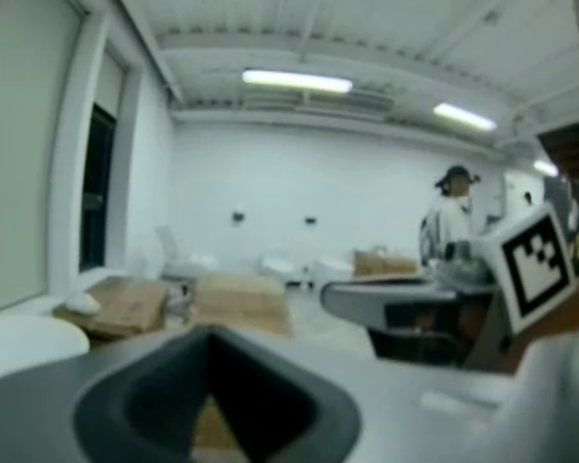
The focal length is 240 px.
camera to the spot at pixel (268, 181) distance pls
approximately 3.63 m
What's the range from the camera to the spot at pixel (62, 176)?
approximately 1.00 m
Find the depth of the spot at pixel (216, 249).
approximately 3.51 m
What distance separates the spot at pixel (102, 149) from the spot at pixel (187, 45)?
approximately 1.34 m
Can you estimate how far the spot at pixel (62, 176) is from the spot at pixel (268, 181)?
approximately 2.88 m
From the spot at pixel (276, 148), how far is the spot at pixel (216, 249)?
approximately 1.84 m
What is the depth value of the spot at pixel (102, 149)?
approximately 1.64 m
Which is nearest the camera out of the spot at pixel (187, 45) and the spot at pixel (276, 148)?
the spot at pixel (187, 45)
